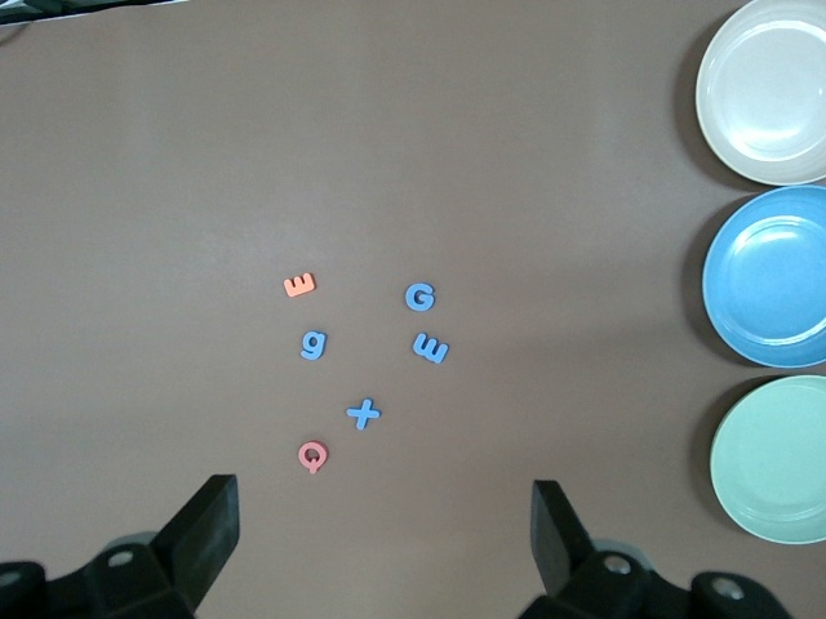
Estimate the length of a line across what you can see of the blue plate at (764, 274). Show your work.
Physical span ≈ 18.6 cm
Opposite edges: (764, 194), (764, 364)
Span in pixels = 364 − 194 = 170 px
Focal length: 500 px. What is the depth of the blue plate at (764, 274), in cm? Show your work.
Depth = focal length × physical span ÷ span in pixels = 500 × 18.6 ÷ 170 = 54.7 cm
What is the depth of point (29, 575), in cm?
10.7
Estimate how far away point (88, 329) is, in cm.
59.2
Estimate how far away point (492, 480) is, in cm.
59.8
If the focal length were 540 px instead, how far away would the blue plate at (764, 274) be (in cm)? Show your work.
Depth = focal length × physical span ÷ span in pixels = 540 × 18.6 ÷ 170 = 59.1 cm
